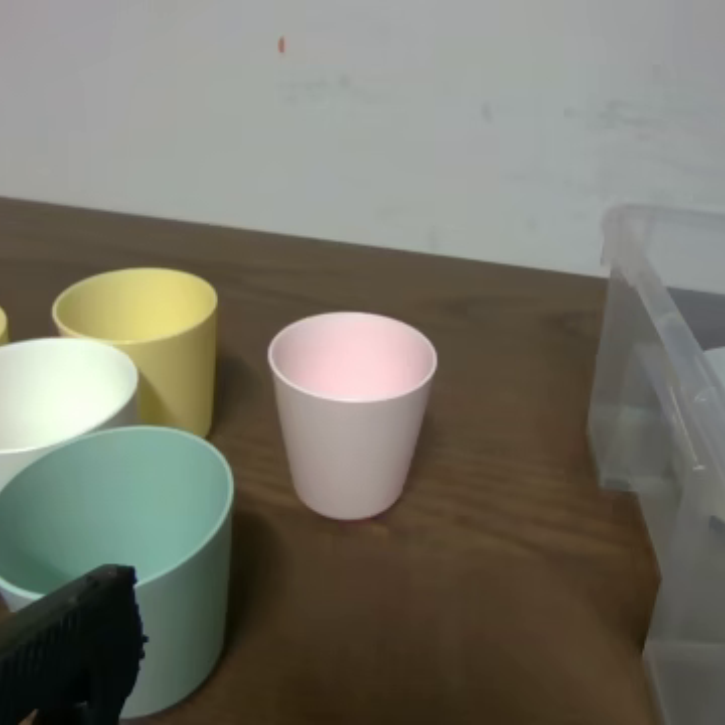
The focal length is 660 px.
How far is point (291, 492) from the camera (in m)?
0.344
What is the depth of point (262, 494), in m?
0.341
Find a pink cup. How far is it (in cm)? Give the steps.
Position in the image: (351, 359)
Edge pixels: (344, 312), (381, 510)
Size in the image = √((381 - 344)² + (510 - 312)²) = 201 px
True size ≈ 10.1 cm
Depth = focal length · true size / size in the image = 660 · 10.1 / 201 = 33.2 cm
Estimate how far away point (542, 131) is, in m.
0.551
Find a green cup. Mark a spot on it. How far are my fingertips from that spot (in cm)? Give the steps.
Where the fingertips would meet: at (433, 595), depth ≈ 9.5 cm
Green cup: at (119, 500), depth ≈ 25.4 cm
Ahead = object depth - fingertip depth = 25.4 - 9.5 = 15.9 cm
Right of the fingertips ≈ -12.4 cm
Down from the fingertips ≈ 1.9 cm
Distance = √(ahead² + right² + down²) = √(15.9² + (-12.4)² + 1.9²) = 20.3 cm
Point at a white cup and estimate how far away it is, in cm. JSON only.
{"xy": [35, 393], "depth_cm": 29.0}
